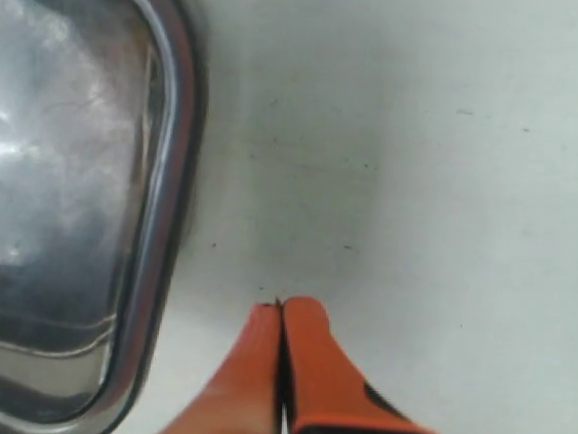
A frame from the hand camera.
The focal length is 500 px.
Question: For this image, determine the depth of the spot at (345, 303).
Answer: 207 mm

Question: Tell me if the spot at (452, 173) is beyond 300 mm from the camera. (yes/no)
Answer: no

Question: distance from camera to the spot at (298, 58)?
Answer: 193 mm

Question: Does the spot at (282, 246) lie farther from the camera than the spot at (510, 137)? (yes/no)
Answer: yes

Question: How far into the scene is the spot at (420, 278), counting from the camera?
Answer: 198 mm

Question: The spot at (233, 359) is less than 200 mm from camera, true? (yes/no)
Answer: yes

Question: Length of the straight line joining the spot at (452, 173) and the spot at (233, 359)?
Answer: 126 mm

